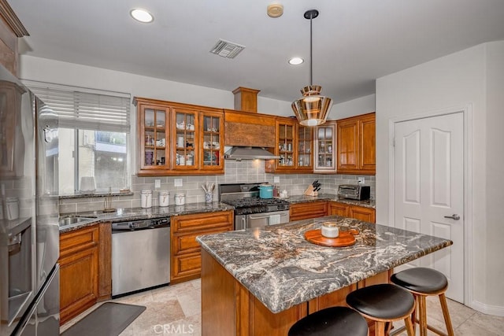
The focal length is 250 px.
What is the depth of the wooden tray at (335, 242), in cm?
177.6
